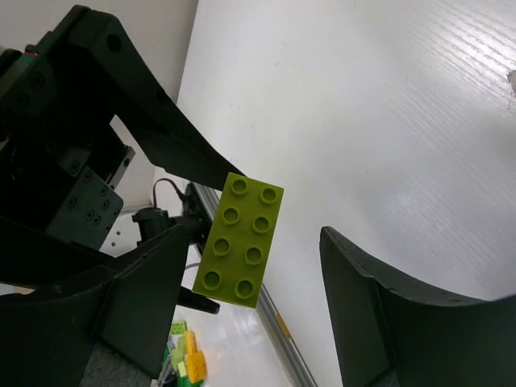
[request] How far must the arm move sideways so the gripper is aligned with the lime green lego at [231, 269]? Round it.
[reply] It's 1 cm left.
